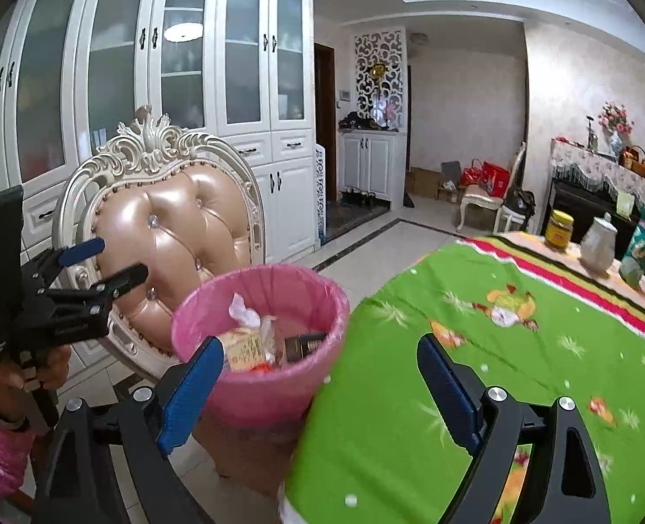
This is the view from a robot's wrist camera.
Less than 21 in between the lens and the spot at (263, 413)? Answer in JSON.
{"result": true}
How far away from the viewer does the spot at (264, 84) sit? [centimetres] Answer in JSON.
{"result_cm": 137.1}
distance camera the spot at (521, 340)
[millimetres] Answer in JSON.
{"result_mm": 317}
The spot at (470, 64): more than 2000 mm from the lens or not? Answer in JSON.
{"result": true}
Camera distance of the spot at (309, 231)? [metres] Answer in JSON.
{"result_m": 2.180}
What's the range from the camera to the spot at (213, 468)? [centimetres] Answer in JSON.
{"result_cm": 73.9}
